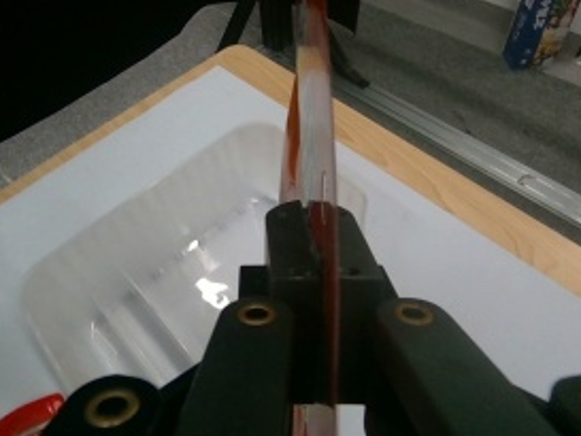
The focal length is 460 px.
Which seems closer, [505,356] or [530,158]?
[505,356]

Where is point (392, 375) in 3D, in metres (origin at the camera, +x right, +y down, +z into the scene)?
(0.014, 0.022, 0.065)

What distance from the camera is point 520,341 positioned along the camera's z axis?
1.213 ft

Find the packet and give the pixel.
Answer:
(309, 118)

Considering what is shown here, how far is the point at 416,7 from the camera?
5.706ft

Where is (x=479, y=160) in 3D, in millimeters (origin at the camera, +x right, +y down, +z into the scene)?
(526, -161, 1317)

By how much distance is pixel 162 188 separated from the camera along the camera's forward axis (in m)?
0.364

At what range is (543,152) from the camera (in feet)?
4.352

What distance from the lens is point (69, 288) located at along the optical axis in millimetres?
347

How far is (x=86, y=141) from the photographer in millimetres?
536

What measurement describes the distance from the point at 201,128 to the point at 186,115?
30mm

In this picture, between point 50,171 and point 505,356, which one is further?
point 50,171

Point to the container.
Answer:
(167, 266)

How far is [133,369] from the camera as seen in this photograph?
1.203 ft

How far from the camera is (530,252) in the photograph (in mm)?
435

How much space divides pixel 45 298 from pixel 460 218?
1.222 feet

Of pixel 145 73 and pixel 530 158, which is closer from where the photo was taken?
pixel 530 158

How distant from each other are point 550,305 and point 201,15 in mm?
1631

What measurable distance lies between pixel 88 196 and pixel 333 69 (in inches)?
47.81
